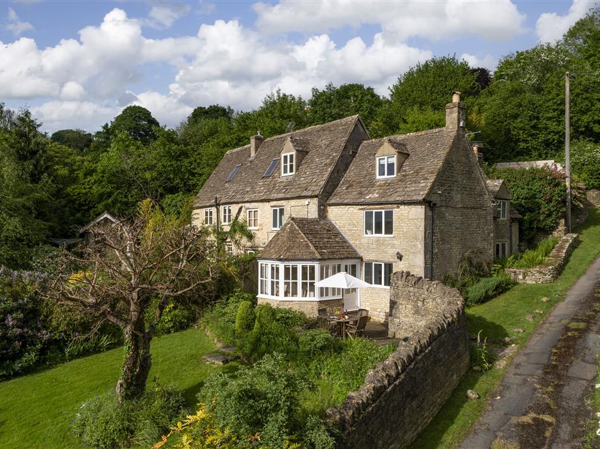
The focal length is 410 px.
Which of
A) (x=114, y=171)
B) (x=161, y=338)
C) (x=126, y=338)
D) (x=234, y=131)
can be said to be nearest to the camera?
(x=126, y=338)

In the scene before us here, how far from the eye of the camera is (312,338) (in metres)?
14.8

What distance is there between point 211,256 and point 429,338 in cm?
1471

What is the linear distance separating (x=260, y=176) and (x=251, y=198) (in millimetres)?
2459

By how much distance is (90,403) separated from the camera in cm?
1156

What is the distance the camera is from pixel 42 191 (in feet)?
107

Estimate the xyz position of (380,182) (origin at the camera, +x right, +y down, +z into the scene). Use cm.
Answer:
(436, -232, 2234)

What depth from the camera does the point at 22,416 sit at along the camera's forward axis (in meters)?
12.2

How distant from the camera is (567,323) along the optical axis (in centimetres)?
1693

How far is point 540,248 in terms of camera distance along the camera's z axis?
2514 centimetres

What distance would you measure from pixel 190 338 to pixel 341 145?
13944mm

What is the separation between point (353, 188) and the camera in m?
23.1

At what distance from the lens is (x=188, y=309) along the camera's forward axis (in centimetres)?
2210

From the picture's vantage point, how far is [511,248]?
28404 mm

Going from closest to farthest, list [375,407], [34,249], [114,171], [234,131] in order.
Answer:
[375,407] → [34,249] → [114,171] → [234,131]

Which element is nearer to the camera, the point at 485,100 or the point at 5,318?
the point at 5,318

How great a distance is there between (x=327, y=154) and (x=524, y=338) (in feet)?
47.8

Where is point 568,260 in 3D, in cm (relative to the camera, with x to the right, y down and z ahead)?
(1647, 218, 2531)

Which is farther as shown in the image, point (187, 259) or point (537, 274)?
point (537, 274)

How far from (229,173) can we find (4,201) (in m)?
15.7

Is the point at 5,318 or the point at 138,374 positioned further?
the point at 5,318

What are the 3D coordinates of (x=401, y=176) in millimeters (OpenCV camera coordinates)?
(5376, -2570, 21691)

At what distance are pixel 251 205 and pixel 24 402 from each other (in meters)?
17.0
